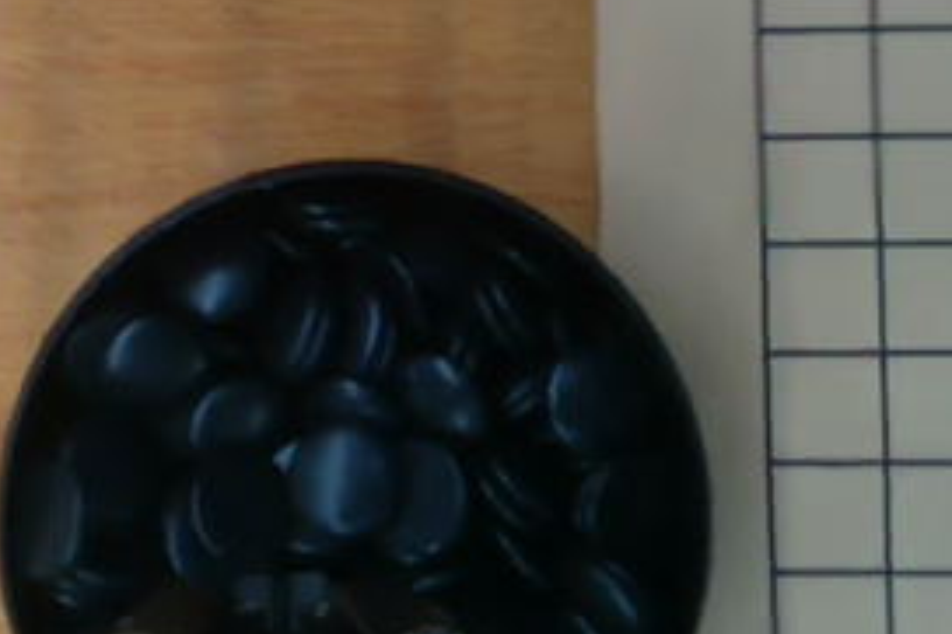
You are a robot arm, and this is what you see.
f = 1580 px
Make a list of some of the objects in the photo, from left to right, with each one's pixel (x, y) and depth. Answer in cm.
- black go stone: [47, 499]; 28.7 cm
- black go stone: [117, 467]; 29.0 cm
- black go stone: [134, 362]; 29.2 cm
- black go stone: [187, 555]; 28.9 cm
- black go stone: [218, 274]; 29.6 cm
- black go stone: [239, 502]; 29.2 cm
- black go stone: [239, 415]; 29.4 cm
- black go stone: [299, 324]; 29.8 cm
- black go stone: [344, 478]; 29.4 cm
- black go stone: [344, 401]; 29.6 cm
- black go stone: [365, 341]; 29.8 cm
- black go stone: [432, 516]; 29.4 cm
- black go stone: [439, 397]; 29.7 cm
- black go stone: [593, 401]; 29.9 cm
- black go stone: [624, 506]; 29.5 cm

